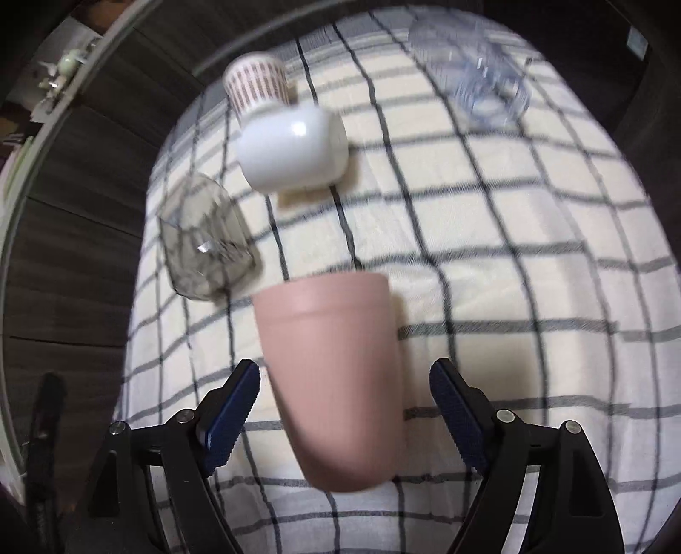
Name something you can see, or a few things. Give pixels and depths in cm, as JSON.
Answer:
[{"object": "pink cup", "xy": [332, 384], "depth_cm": 10.1}]

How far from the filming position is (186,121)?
1.042 ft

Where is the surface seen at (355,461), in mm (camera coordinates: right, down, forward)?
(5, 75, 99)

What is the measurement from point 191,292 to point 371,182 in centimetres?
16.2

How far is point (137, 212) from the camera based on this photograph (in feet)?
2.40

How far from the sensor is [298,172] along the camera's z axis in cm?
16.3

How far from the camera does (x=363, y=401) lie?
0.10 metres

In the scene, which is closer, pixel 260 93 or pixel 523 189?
pixel 523 189

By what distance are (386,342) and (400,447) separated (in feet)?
0.19

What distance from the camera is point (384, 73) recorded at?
0.20 meters

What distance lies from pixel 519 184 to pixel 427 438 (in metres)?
0.19

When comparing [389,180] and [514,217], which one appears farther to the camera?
[389,180]

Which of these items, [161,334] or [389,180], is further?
[161,334]

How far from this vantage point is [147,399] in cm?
21.2

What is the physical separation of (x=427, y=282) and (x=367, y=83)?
0.703 feet

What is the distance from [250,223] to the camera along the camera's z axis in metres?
0.22

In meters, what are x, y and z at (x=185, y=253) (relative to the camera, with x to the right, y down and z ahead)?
(-0.116, -0.029, 0.166)

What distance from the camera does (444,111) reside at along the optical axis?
0.17 meters
